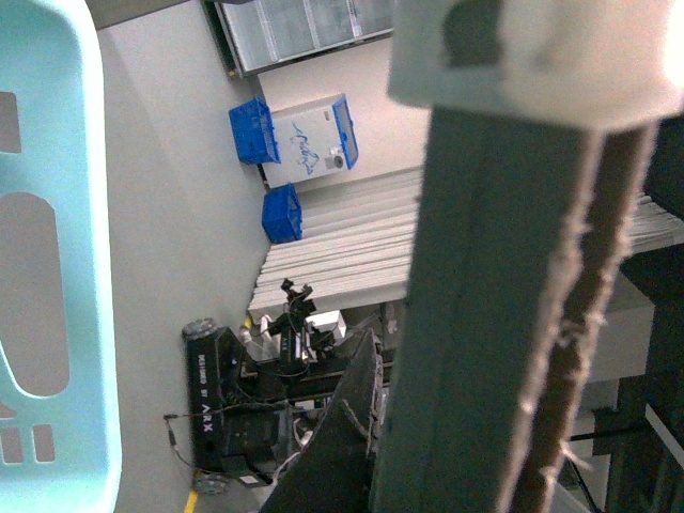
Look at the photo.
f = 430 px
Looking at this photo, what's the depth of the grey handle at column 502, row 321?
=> The camera is 6.7 centimeters from the grey handle at column 502, row 321.
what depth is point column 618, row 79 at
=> It's about 6.3 centimeters away.
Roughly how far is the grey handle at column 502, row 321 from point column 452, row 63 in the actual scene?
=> Somewhere around 4.2 centimeters.
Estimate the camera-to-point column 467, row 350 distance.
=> Point column 467, row 350 sits about 6.9 centimeters away.
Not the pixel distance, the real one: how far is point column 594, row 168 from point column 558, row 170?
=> Close to 0.5 centimeters.
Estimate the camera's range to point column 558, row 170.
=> About 6.2 centimeters.
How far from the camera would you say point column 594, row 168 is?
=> Roughly 6.2 centimeters from the viewpoint.
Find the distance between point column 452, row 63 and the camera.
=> Its depth is about 6.8 centimeters.
